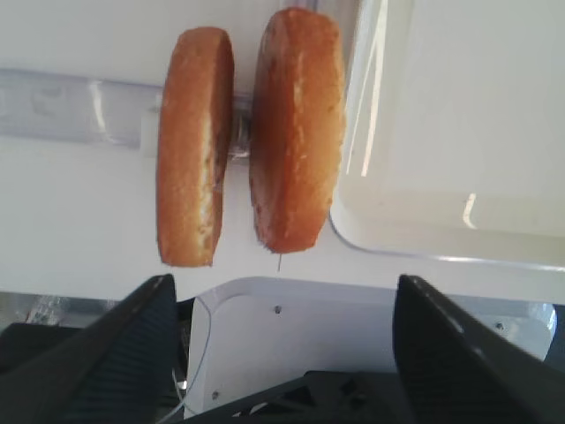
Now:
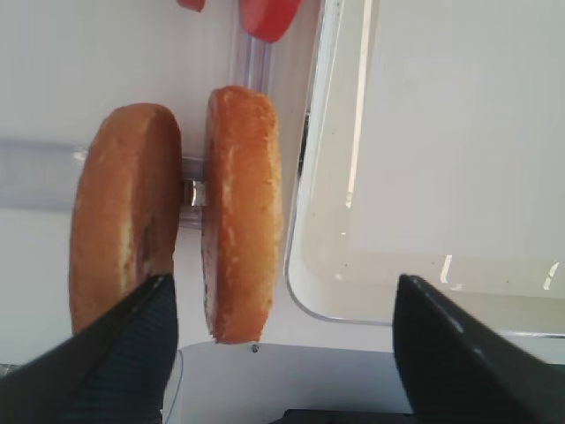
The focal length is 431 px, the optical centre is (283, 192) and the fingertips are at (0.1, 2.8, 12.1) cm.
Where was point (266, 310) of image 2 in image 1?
[326, 210]
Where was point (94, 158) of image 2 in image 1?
[177, 64]
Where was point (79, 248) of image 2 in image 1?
[169, 143]
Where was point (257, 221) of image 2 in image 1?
[324, 120]
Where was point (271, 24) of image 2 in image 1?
out of view
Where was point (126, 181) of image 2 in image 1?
[207, 84]
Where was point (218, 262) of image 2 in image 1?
[283, 165]
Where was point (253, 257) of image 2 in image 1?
[319, 155]
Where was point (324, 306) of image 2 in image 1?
[360, 238]
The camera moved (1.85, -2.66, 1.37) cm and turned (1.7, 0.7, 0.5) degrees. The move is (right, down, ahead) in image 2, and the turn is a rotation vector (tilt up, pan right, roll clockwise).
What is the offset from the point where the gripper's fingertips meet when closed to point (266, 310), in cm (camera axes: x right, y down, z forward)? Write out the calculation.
Same point in image 1: (326, 210)
Lens distortion: small
Corrected for the turn = (326, 210) rotated by (-1.7, -0.7, -0.5) degrees = (321, 222)
Shift in y = 222 - 310 = -88 px
Pixels from centre = 222 - 192 = 30 px
Depth = (focal length * move down - pixels from centre * move ahead) / shift = (431 * (-2.66) - 30 * 1.37) / (-88) = (-1146.46 - 41.1) / (-88) = -1187.56 / (-88) = 13.5 cm
Right of the camera = (x - centre x) * depth / focal length = (266 - 283) * 13.5 / 431 = -0.5 cm
Down from the camera = (y - centre y) * depth / focal length = (310 - 192) * 13.5 / 431 = 3.7 cm
From the fingertips = (right, down, depth) - fingertips = (-0.5, 3.7, 13.5) - (0.1, 2.8, 12.1) = (-0.6, 0.9, 1.4) cm
Between the fingers? maybe
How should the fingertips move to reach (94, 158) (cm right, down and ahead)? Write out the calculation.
Same point in image 1: (177, 64)
Lens distortion: small
Corrected for the turn = (177, 64) rotated by (-1.7, -0.7, -0.5) degrees = (171, 78)
Shift in y = 78 - 158 = -80 px
Pixels from centre = 78 - 192 = -114 px
Depth = (focal length * move down - pixels from centre * move ahead) / shift = (431 * (-2.66) - (-114) * 1.37) / (-80) = (-1146.46 - (-156.18)) / (-80) = -990.28 / (-80) = 12.4 cm
Right of the camera = (x - centre x) * depth / focal length = (94 - 283) * 12.4 / 431 = -5.4 cm
Down from the camera = (y - centre y) * depth / focal length = (158 - 192) * 12.4 / 431 = -1.0 cm
From the fingertips = (right, down, depth) - fingertips = (-5.4, -1.0, 12.4) - (0.1, 2.8, 12.1) = (-5.5, -3.8, 0.3) cm
Between the fingers? no
